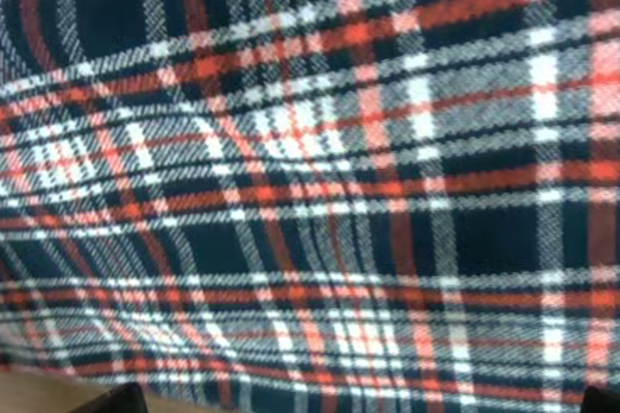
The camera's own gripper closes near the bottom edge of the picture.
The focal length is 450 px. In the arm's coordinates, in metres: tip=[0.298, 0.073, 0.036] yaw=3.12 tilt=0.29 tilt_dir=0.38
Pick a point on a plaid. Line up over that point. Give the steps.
Plaid: at (370, 215)
Going straight down, the gripper lands at: (415, 286)
Error right in the picture ≈ -0.013 m
Error up in the picture ≈ 0.022 m
Picture right, in the arm's axes = (cos(yaw), sin(yaw)) = (cos(3.12), sin(3.12)) = (-1.000, 0.022)
Picture up, in the arm's axes = (-sin(yaw), cos(yaw)) = (-0.022, -1.000)
Move = error right × picture right + error up × picture up = -0.013 × (-1.000, 0.022) + 0.022 × (-0.022, -1.000) = (0.013, -0.022) m
Goal = tip + move = (0.298, 0.073) + (0.013, -0.022) = (0.311, 0.051) m
Length of the move = √(0.013² + (-0.022)²) = 0.026 m
Lined up before moving (within 0.02 m)? 0.026 ≥ 0.02, so no
